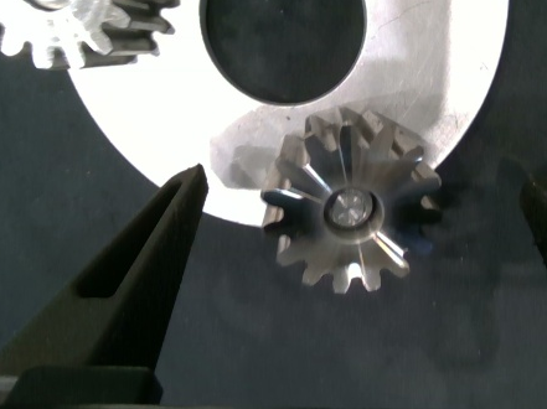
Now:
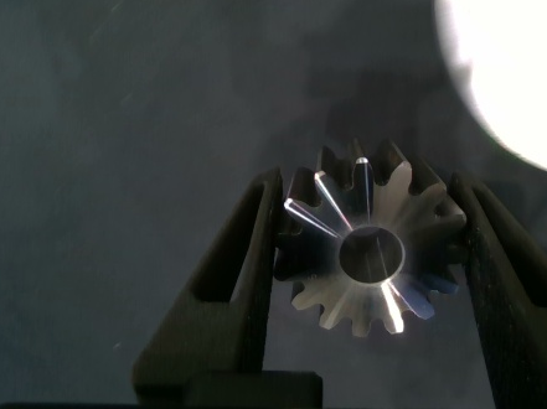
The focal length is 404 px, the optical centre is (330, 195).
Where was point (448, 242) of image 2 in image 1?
on the gripper
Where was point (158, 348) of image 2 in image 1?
on the gripper
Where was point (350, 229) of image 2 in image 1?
moved
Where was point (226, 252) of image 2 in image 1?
on the gripper
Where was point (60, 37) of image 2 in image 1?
out of view
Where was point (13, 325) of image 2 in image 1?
out of view
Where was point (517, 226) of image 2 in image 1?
on the gripper
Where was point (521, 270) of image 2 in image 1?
on the gripper
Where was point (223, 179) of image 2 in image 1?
out of view
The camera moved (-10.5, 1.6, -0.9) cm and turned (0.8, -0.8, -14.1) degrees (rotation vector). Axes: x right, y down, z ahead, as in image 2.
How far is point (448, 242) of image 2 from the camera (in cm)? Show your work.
Same point in image 1: it moves with the camera, so can't triangulate
Depth ~ 10.2 cm
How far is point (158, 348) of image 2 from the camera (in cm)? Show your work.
Same point in image 1: it moves with the camera, so can't triangulate
Depth ~ 6.9 cm
